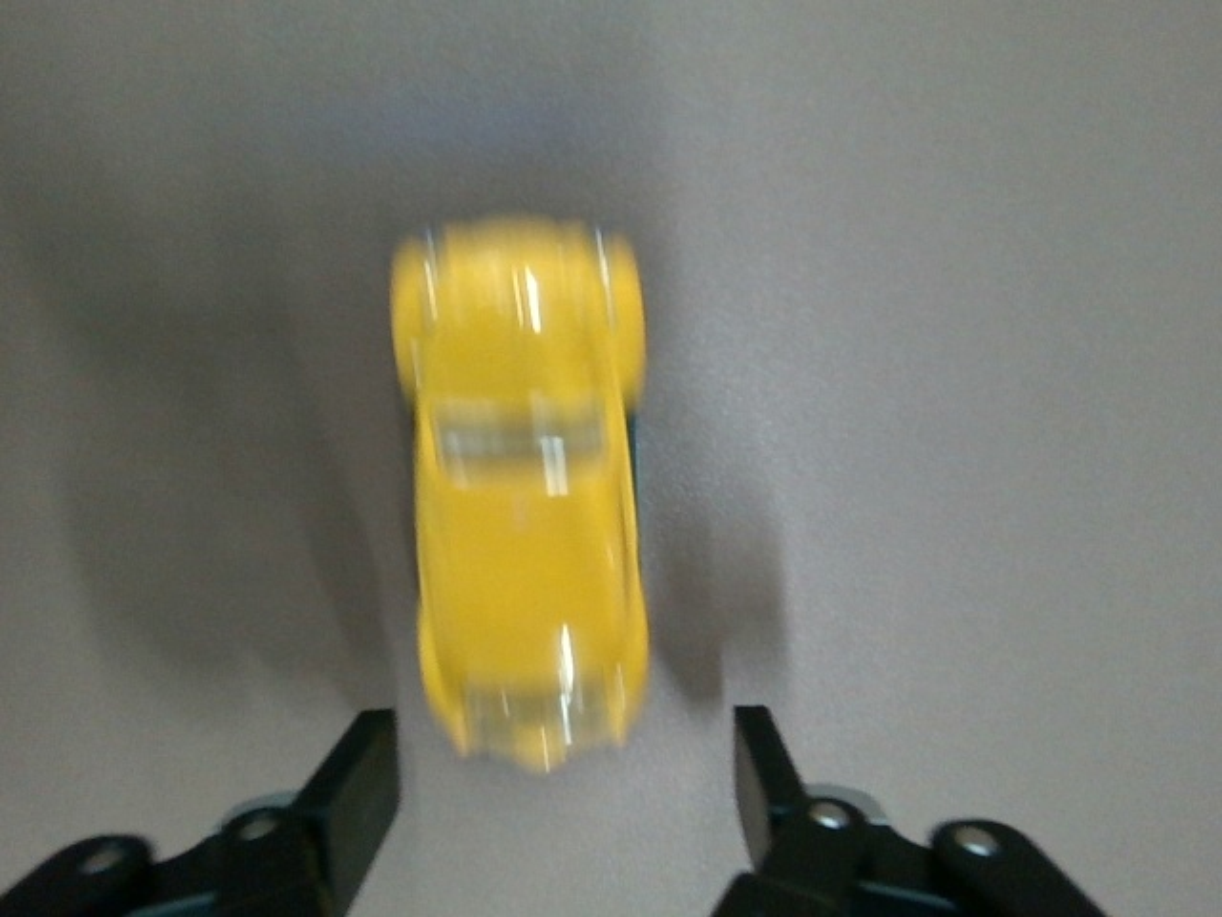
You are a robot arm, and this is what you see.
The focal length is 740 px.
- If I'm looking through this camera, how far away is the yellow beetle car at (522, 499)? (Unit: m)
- About 0.119 metres.
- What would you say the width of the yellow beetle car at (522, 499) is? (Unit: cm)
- About 3.7 centimetres.
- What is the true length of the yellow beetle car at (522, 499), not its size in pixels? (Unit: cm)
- About 10.4 centimetres.
